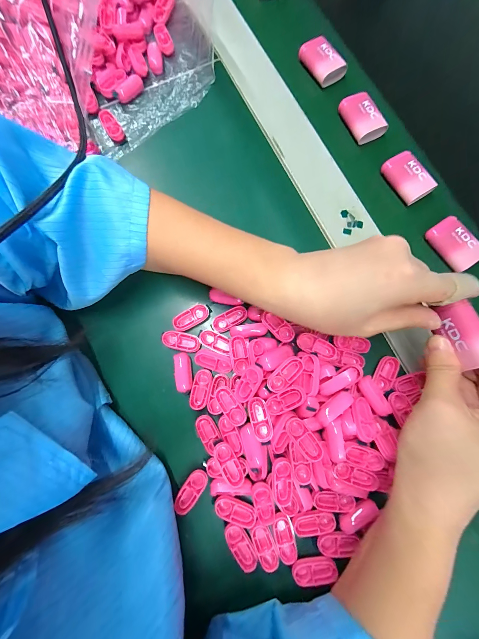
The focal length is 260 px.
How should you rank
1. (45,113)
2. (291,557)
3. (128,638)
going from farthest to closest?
(45,113)
(291,557)
(128,638)

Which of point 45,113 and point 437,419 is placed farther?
point 45,113

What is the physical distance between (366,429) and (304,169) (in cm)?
27.5

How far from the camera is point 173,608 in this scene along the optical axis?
149 mm

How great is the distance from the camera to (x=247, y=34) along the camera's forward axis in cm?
29.2

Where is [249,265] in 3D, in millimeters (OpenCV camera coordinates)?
(7, -38, 182)

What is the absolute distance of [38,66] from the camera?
0.854 ft

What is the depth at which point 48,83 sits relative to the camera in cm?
26.6

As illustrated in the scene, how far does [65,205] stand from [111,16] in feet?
0.90

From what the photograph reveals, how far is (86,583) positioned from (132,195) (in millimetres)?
247

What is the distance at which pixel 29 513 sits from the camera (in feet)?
0.47

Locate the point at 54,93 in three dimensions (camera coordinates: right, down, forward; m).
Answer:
(-0.190, -0.231, 0.268)

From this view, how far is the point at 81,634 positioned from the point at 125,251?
0.722ft

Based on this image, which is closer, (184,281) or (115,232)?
(115,232)

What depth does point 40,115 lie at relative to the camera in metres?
0.26

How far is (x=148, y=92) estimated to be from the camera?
0.29 meters

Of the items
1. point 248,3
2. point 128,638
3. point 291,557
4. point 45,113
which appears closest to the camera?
point 128,638

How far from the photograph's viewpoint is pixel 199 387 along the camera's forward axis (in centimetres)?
22.9

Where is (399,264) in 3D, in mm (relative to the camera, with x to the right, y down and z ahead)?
(91, -31, 148)

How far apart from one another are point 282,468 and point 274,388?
0.06 metres

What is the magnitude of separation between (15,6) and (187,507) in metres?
0.48

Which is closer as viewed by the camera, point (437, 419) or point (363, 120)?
point (437, 419)

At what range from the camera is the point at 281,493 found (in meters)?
0.21
